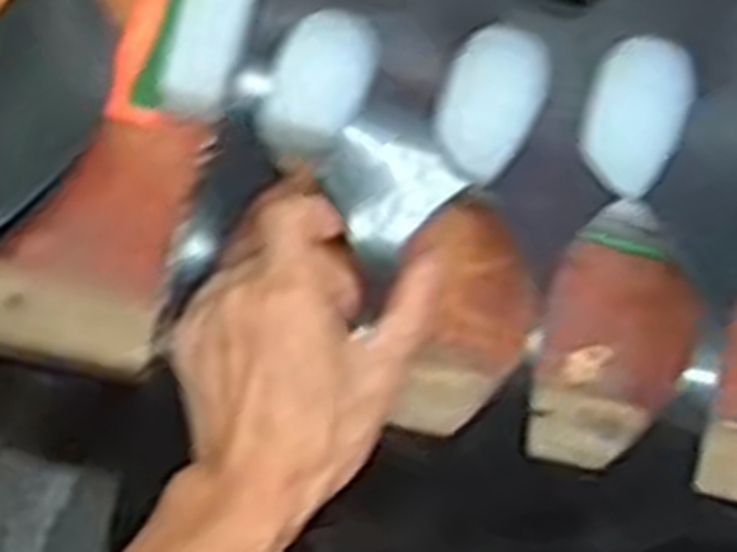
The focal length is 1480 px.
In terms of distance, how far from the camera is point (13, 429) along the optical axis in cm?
158.4

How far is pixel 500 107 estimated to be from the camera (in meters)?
0.680

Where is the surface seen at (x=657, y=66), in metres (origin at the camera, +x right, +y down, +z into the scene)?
(0.127, -0.093, 0.676)

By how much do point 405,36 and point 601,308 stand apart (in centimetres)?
18.3

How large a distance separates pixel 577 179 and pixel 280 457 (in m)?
0.185

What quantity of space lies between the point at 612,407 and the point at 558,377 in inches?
1.45

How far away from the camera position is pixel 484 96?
0.678 metres

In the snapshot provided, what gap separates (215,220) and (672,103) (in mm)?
209

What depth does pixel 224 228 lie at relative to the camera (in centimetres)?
65.1

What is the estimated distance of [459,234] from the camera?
696 mm

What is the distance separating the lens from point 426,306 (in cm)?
62.9

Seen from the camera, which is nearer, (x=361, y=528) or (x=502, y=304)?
(x=502, y=304)

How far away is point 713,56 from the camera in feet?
2.527

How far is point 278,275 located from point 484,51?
15.0 cm

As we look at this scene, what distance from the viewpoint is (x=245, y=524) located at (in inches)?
23.09

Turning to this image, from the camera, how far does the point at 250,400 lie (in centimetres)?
60.5

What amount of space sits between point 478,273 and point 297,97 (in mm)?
117

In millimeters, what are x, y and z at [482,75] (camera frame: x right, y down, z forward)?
(50, -90, 676)

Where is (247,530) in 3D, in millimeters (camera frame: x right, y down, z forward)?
(-48, 101, 587)
